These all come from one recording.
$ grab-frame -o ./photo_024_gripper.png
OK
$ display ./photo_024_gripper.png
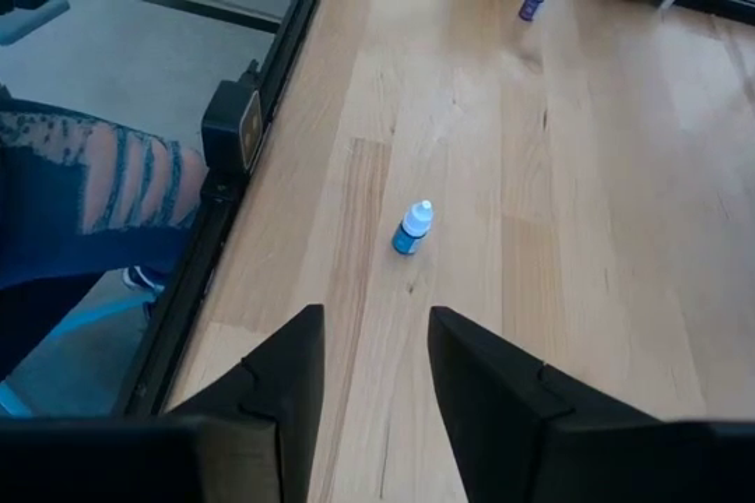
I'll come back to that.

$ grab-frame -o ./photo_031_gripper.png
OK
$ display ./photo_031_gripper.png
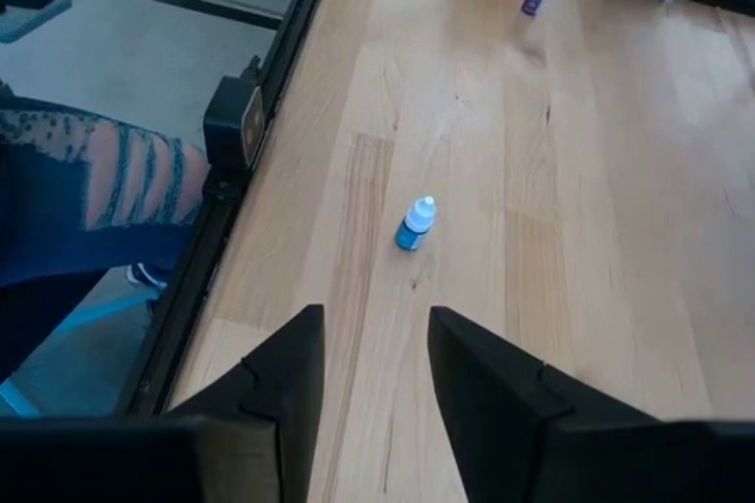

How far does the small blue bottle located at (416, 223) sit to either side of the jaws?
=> 3.9cm right
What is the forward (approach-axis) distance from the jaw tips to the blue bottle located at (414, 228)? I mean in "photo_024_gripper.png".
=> 18.6cm
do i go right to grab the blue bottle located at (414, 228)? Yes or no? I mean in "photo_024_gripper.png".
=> yes
